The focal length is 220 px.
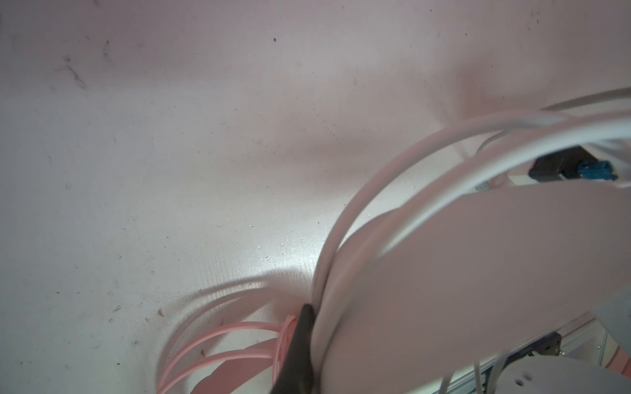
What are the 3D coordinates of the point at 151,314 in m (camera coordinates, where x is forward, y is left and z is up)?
(0.213, 0.160, -0.110)

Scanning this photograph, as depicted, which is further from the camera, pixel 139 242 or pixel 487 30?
pixel 487 30

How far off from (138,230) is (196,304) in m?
0.088

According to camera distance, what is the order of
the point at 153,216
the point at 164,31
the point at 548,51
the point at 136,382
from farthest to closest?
the point at 548,51, the point at 136,382, the point at 153,216, the point at 164,31

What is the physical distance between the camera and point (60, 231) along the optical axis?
0.587 feet

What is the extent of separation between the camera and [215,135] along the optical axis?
200 mm

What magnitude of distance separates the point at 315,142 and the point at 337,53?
0.274 feet

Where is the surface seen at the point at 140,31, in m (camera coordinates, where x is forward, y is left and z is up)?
(0.170, 0.136, 0.117)

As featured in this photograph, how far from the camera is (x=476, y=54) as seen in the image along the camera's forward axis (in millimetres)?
268

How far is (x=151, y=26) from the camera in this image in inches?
6.74

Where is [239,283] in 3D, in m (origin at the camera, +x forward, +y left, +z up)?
(0.234, 0.082, -0.090)

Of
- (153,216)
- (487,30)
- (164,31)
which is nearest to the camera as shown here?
(164,31)

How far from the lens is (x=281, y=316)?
0.844ft

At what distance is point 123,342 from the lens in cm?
21.0

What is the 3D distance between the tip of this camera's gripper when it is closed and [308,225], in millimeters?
152

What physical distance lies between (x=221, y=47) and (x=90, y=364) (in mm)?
296

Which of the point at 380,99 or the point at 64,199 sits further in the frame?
the point at 380,99

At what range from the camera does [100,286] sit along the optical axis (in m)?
0.195

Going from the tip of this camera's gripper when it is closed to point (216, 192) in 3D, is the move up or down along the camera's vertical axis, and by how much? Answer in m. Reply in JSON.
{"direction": "up", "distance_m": 0.052}

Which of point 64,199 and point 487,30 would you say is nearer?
point 64,199

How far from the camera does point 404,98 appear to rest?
0.250m

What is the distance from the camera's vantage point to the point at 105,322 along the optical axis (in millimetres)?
202

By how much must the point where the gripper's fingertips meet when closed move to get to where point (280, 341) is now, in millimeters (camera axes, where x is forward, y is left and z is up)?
(105, 32, -74)

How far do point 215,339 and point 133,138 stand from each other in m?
0.203

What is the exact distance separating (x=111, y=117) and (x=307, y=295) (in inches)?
9.62

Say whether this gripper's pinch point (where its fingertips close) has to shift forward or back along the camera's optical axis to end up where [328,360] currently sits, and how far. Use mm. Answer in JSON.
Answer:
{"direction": "back", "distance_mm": 34}

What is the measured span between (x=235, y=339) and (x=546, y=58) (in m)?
0.528
